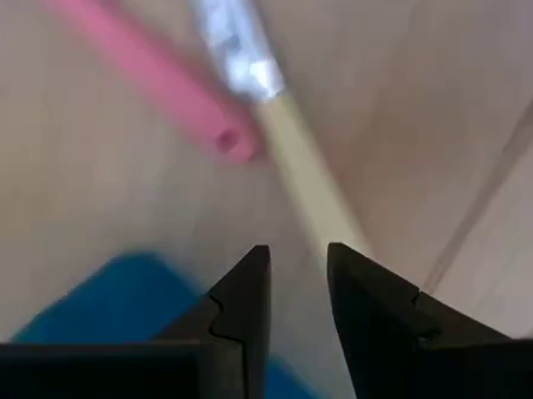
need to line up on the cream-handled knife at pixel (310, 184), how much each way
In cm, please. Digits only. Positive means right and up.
+0.9, +0.8
